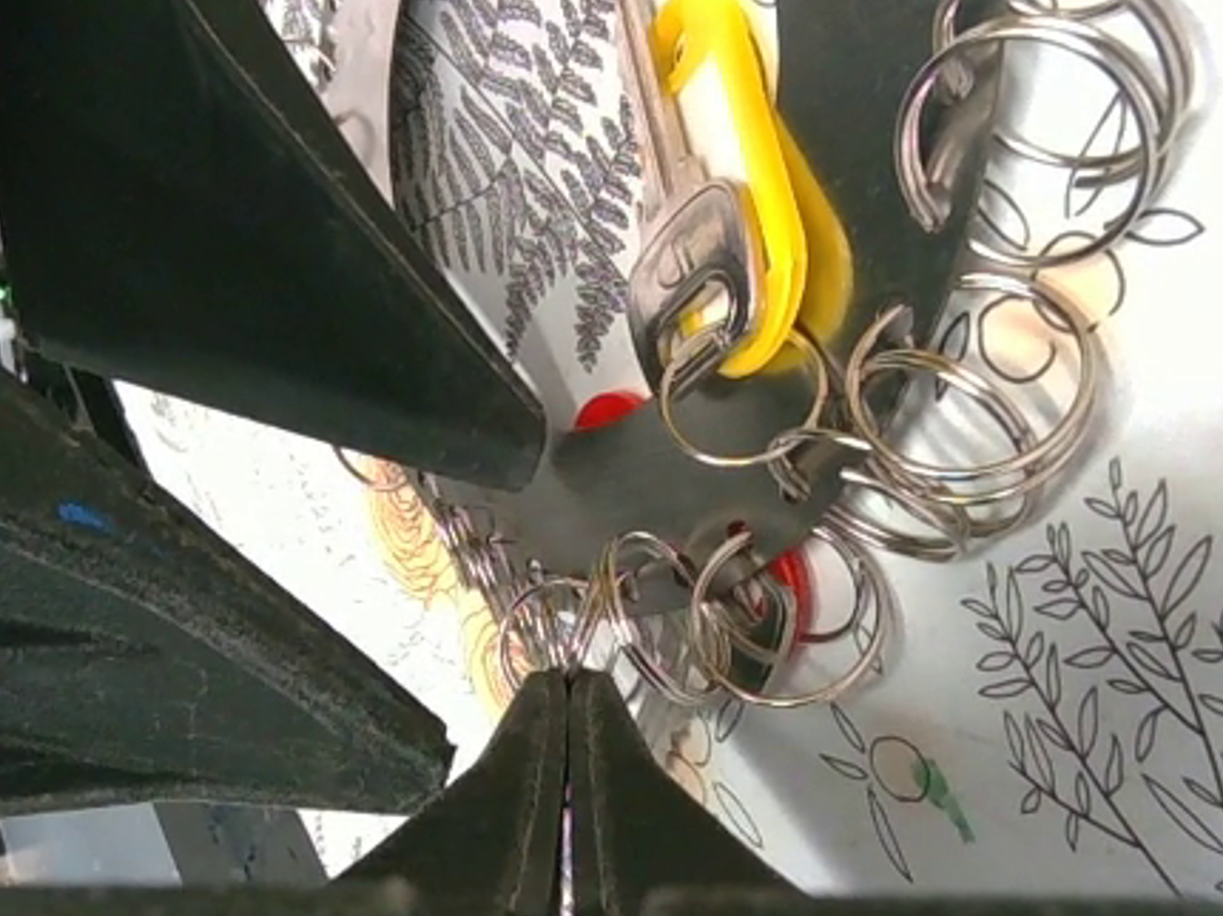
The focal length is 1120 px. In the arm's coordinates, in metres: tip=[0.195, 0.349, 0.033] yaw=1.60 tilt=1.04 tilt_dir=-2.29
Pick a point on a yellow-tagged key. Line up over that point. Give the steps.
Yellow-tagged key: at (709, 64)
Going straight down, the gripper lands at: (570, 696)
Offset right in the image ≈ 0.009 m
Offset up in the image ≈ 0.080 m
Image right, in the arm's axes = (cos(yaw), sin(yaw)) = (cos(1.60), sin(1.60)) = (-0.029, 1.000)
Image up, in the arm's axes = (-sin(yaw), cos(yaw)) = (-1.000, -0.029)
Move = offset right * image right + offset up * image up = 0.009 * (-0.029, 1.000) + 0.080 * (-1.000, -0.029) = (-0.080, 0.007) m
Goal = tip + move = (0.195, 0.349) + (-0.080, 0.007) = (0.115, 0.356) m
Distance to move = sqrt((-0.080)^2 + 0.007^2) = 0.080 m
Lined up already (within 0.02 m)? 0.080 >= 0.02, so no
